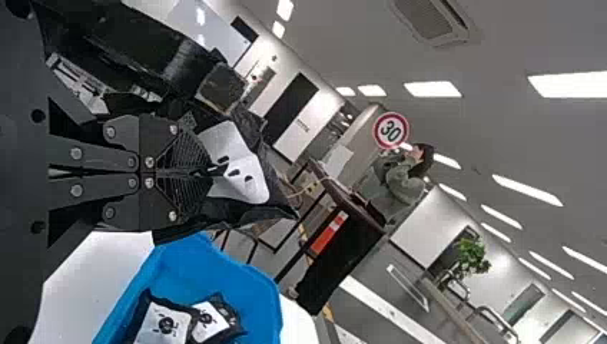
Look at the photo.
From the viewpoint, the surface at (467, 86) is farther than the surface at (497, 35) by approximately 0.96 m.
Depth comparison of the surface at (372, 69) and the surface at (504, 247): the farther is the surface at (504, 247).
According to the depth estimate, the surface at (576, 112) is 2.69 m from the camera.
